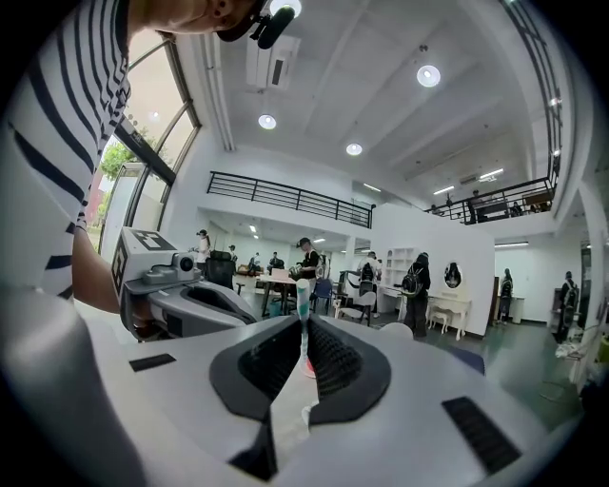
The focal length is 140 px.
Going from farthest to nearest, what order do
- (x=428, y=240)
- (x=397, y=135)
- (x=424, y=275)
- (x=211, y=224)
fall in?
1. (x=211, y=224)
2. (x=397, y=135)
3. (x=428, y=240)
4. (x=424, y=275)

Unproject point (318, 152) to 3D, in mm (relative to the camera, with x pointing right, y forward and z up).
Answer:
(459, 4830, 3423)

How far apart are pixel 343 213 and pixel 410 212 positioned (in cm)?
230.4

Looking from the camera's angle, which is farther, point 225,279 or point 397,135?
point 397,135

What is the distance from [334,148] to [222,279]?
5774 mm

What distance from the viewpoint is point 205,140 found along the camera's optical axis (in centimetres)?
294.0

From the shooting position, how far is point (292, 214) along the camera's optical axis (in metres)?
4.412

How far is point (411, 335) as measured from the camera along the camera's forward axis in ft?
2.348

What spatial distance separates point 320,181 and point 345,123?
7.278ft

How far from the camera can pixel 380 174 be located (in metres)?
5.540

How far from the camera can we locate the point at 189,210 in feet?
10.510

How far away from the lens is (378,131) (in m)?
3.883

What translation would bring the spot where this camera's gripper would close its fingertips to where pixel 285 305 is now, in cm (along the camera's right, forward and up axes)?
(-40.5, 268.5, -121.9)

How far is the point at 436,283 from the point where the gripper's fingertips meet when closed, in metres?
4.011

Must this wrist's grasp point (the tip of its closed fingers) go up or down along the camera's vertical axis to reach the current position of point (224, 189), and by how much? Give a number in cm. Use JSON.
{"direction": "up", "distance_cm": 175.6}

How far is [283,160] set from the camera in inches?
180.92

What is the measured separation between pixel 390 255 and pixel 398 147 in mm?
4194

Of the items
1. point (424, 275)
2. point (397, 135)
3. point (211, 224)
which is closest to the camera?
point (424, 275)

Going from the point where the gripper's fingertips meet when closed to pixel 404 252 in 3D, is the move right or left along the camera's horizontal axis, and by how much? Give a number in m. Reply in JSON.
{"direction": "right", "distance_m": 2.734}

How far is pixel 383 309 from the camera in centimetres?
354.5

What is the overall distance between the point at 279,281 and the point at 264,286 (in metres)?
1.986

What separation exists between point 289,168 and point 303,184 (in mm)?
724

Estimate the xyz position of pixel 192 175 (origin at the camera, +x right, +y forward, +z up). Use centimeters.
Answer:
(-295.6, 295.6, 178.9)

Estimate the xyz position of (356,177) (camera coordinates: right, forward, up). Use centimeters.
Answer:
(199.3, 521.3, 264.1)

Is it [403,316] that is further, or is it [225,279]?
[403,316]

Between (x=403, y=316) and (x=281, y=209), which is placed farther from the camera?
(x=281, y=209)

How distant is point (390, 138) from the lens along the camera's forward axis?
4060 mm
